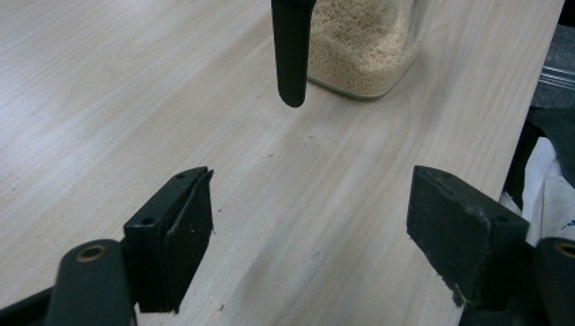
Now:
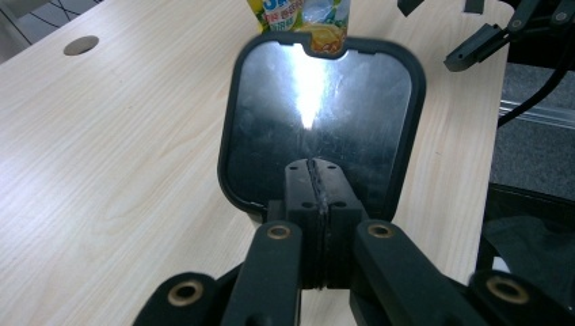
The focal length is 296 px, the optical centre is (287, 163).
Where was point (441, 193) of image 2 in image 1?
[498, 34]
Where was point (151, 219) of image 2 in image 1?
[179, 47]
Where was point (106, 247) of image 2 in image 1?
[131, 68]
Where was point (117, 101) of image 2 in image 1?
out of view
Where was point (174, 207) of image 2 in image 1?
[203, 39]
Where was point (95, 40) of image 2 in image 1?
out of view
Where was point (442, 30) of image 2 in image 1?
out of view
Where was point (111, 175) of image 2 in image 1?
[139, 15]
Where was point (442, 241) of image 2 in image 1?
[497, 71]
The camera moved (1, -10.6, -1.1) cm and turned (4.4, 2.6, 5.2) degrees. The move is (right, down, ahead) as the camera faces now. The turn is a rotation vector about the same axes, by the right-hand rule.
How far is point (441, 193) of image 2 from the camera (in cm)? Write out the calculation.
Match in image 1: (498, 34)
Lens distortion: small
Corrected for the turn = (498, 34) rotated by (-4.4, -2.6, -5.2) degrees = (462, 47)
Shift in y = 47 - 193 = -146 px
Pixels from centre = 47 - 163 = -116 px
Depth = (focal length * move down - pixels from centre * move ahead) / shift = (296 * (-10.6) - (-116) * (-1.1)) / (-146) = (-3137.6 - 127.6) / (-146) = -3265.2 / (-146) = 22.4 cm
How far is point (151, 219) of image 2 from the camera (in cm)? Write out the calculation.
Match in image 1: (179, 47)
Lens distortion: small
Corrected for the turn = (179, 47) rotated by (-4.4, -2.6, -5.2) degrees = (157, 81)
Shift in y = 81 - 219 = -138 px
Pixels from centre = 81 - 163 = -82 px
Depth = (focal length * move down - pixels from centre * move ahead) / shift = (296 * (-10.6) - (-82) * (-1.1)) / (-138) = (-3137.6 - 90.2) / (-138) = -3227.8 / (-138) = 23.4 cm
